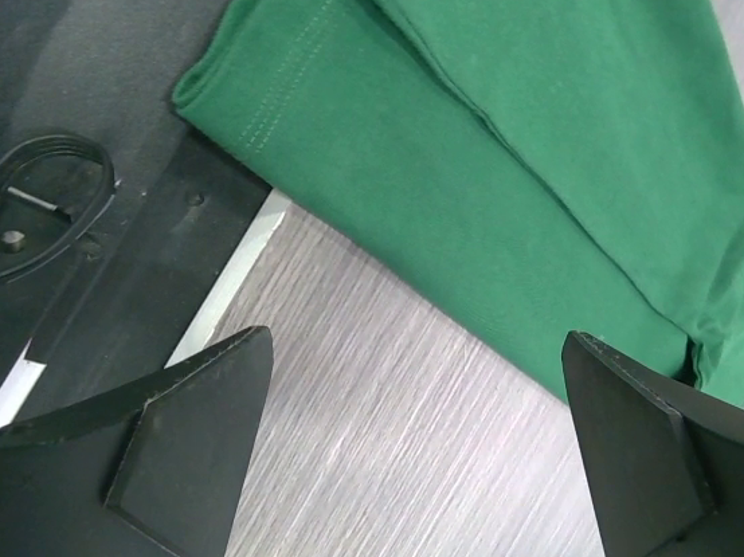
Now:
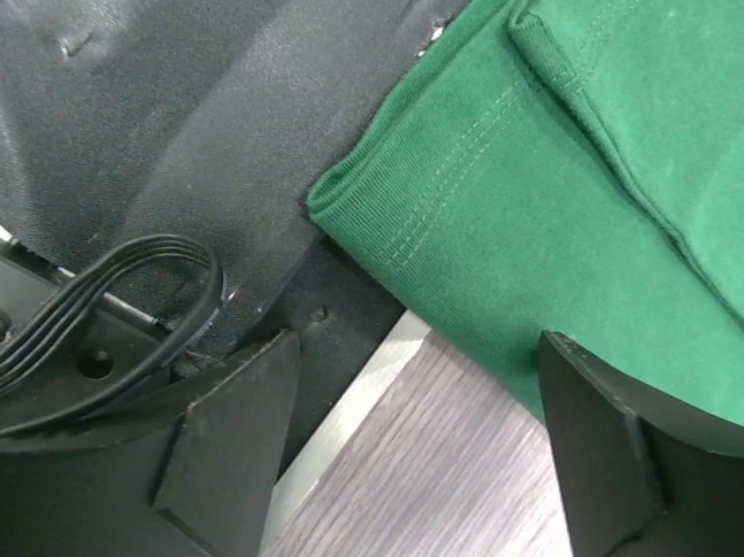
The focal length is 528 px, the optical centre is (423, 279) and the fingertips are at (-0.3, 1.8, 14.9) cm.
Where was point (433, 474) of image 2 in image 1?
[308, 319]
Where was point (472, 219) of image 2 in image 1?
[313, 109]
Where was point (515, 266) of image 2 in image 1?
[354, 146]
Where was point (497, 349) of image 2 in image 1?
[348, 214]
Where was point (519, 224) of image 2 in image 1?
[353, 111]
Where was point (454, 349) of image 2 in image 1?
[313, 217]
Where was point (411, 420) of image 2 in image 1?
[284, 277]
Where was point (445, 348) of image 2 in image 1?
[305, 216]
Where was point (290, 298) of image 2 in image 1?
[169, 187]
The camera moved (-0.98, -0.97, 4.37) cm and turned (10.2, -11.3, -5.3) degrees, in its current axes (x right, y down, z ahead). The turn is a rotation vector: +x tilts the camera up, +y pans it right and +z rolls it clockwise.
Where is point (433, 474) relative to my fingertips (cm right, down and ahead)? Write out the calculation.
Same point in image 1: (308, 319)
Lens distortion: small
With the camera's turn undone = (308, 319) rotated by (-10.2, 11.3, 5.3) degrees = (405, 408)
Shift in y = 408 - 474 = -66 px
Pixels from centre = 408 - 279 = 129 px
Depth = (focal length * move down - pixels from centre * move ahead) / shift = (528 * (-0.97) - 129 * 4.37) / (-66) = (-512.16 - 563.73) / (-66) = -1075.89 / (-66) = 16.3 cm
Right of the camera = (x - centre x) * depth / focal length = (433 - 423) * 16.3 / 528 = 0.3 cm
Down from the camera = (y - centre y) * depth / focal length = (474 - 279) * 16.3 / 528 = 6.0 cm
Offset = (right, down, depth) - fingertips = (0.3, 6.0, 16.3) - (-0.3, 1.8, 14.9) = (0.6, 4.2, 1.4) cm
Is that point where the fingertips would close? no
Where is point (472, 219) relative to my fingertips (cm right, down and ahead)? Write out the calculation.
Same point in image 1: (313, 109)
Lens distortion: small
With the camera's turn undone = (313, 109) rotated by (-10.2, 11.3, 5.3) degrees = (432, 206)
Shift in x = 432 - 472 = -40 px
Pixels from centre = 432 - 423 = 9 px
Depth = (focal length * move right - pixels from centre * move ahead) / shift = (528 * (-0.98) - 9 * 4.37) / (-40) = (-517.44 - 39.33) / (-40) = -556.77 / (-40) = 13.9 cm
Right of the camera = (x - centre x) * depth / focal length = (472 - 423) * 13.9 / 528 = 1.3 cm
Down from the camera = (y - centre y) * depth / focal length = (219 - 279) * 13.9 / 528 = -1.6 cm
Offset = (right, down, depth) - fingertips = (1.3, -1.6, 13.9) - (-0.3, 1.8, 14.9) = (1.6, -3.4, -1.0) cm
Is that point where the fingertips would close? no
